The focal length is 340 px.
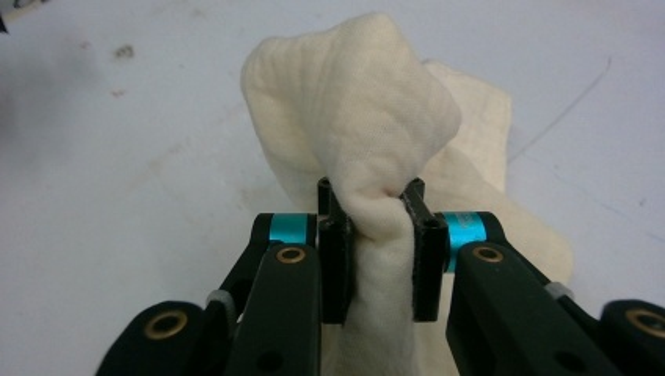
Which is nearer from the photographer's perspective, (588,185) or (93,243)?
(588,185)

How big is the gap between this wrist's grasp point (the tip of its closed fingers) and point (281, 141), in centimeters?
4.3

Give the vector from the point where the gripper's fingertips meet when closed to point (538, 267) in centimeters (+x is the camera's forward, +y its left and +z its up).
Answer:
(2.4, -7.4, -2.5)

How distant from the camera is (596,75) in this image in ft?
0.659

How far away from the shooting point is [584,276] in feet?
0.472

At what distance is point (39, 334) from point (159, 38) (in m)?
0.244

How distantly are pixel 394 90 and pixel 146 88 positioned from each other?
0.787ft

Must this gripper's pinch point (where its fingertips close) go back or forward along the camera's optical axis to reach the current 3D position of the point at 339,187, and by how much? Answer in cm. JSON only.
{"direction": "back", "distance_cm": 2.0}

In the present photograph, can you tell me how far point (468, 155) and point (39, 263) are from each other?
24.4cm

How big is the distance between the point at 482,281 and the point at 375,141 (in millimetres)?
45

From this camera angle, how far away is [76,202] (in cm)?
21.3

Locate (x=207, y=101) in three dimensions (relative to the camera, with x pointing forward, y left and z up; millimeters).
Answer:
(243, 89, 62)

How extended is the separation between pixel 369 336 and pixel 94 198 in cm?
20.4

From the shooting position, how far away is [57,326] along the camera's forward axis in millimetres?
170

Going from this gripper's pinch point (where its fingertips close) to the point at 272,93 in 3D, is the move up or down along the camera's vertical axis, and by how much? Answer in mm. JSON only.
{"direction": "up", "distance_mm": 43}

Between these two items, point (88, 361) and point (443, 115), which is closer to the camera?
point (443, 115)

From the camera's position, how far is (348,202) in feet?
0.289

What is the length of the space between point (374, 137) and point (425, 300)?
0.044 meters

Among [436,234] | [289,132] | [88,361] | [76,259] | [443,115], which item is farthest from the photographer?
[76,259]

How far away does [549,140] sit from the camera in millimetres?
182

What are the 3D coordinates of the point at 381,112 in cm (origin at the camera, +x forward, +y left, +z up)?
(9.3, -1.4, 2.1)

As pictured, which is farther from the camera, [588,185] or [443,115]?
[588,185]

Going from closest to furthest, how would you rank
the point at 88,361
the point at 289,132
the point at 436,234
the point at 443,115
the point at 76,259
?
the point at 436,234 < the point at 443,115 < the point at 289,132 < the point at 88,361 < the point at 76,259

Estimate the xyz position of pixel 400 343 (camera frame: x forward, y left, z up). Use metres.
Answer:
(0.086, -0.017, -0.040)

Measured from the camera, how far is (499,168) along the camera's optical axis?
17.4cm

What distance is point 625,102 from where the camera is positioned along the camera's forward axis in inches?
7.39

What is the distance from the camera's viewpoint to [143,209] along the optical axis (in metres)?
0.201
